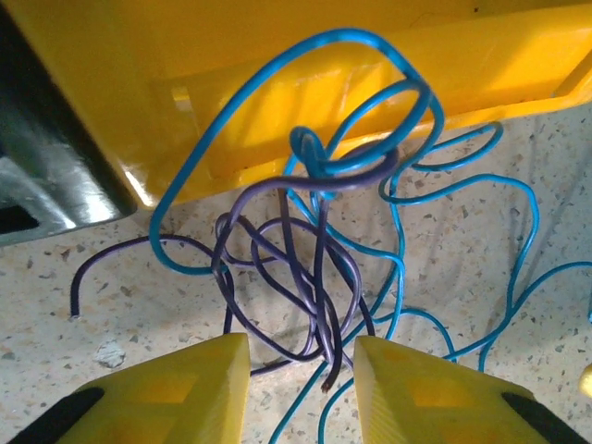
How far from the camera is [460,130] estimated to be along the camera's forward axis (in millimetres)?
121

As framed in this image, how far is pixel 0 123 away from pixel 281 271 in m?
0.08

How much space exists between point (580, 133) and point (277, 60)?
13.5 centimetres

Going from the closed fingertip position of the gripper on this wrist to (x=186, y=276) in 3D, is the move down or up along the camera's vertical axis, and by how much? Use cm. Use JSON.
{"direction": "up", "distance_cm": 1.8}

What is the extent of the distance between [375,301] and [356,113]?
7.7cm

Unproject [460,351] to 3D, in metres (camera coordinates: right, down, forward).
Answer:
(0.061, 0.048, 0.133)

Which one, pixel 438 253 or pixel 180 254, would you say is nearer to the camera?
pixel 180 254

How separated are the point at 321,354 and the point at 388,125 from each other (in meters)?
0.08

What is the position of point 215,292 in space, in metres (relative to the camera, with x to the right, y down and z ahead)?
(-0.025, 0.022, 0.110)

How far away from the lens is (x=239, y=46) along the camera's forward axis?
96mm

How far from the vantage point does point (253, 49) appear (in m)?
0.10

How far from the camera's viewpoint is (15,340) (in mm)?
99

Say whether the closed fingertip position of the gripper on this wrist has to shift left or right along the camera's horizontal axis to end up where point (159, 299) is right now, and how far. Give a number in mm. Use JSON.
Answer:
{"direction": "left", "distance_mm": 42}

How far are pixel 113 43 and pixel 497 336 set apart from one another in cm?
15.2

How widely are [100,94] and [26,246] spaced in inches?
2.78

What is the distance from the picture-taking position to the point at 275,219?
0.352 ft

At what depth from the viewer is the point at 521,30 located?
0.229ft

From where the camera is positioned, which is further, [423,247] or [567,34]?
[423,247]

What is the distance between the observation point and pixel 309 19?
3.93 inches

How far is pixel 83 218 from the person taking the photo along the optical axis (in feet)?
0.22

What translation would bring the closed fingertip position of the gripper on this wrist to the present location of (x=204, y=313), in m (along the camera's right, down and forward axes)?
(-0.029, -0.006, 0.017)

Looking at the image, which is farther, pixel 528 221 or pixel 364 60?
pixel 528 221

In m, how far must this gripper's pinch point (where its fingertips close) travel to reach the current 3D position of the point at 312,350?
0.03

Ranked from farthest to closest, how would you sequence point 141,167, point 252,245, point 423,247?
1. point 423,247
2. point 252,245
3. point 141,167

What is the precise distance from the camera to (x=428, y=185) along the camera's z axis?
121 mm

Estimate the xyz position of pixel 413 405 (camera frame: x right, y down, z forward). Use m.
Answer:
(0.020, 0.032, 0.061)

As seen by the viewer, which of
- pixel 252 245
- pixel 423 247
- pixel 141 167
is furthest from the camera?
pixel 423 247
